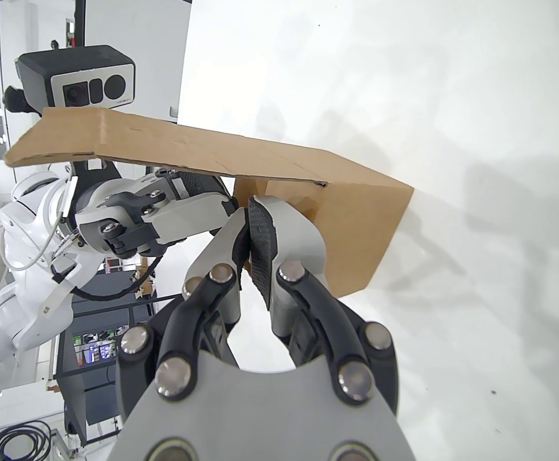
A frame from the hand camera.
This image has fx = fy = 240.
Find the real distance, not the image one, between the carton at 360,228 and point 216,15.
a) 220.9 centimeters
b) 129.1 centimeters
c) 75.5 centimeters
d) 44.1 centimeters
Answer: d)
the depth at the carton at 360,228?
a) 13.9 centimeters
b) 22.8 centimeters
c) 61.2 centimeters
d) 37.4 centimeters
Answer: a)
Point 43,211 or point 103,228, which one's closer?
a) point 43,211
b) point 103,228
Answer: b)
